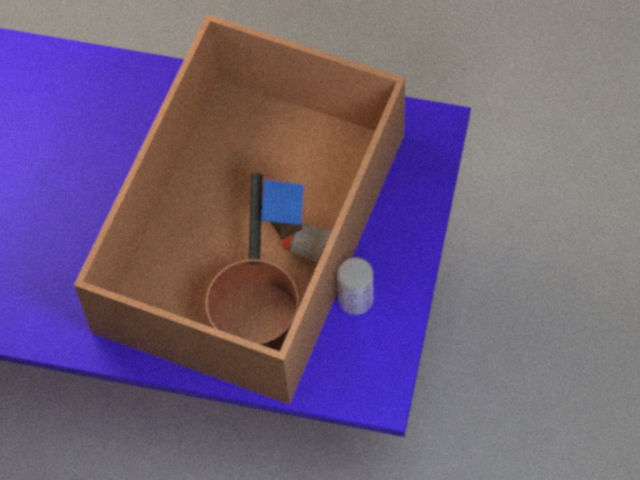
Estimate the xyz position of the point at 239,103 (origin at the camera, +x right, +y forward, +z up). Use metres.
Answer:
(-0.159, 3.726, 0.270)

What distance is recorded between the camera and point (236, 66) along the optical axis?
3675 millimetres

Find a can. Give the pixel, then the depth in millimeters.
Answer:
[355, 285], 3418 millimeters

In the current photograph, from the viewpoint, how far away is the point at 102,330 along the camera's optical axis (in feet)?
11.443

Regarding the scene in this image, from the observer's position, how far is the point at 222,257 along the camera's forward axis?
358.2 cm

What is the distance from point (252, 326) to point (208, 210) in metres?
0.260

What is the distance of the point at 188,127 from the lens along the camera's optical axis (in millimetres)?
3654

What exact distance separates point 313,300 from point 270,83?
545mm

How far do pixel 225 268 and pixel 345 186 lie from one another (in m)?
0.322

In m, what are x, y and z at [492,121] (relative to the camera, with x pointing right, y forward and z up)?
(0.404, 4.413, 0.277)

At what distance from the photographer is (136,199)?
11.415ft

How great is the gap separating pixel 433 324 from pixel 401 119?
73.6 cm

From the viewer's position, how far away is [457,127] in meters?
3.691

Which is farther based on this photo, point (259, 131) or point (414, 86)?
point (414, 86)

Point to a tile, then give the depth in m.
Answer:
[282,202], 3.481 m

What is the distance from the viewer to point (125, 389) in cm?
415.2

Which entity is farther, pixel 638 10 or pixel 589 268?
pixel 638 10

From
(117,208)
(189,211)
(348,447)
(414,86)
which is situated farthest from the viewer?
(414,86)

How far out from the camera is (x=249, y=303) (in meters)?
3.535
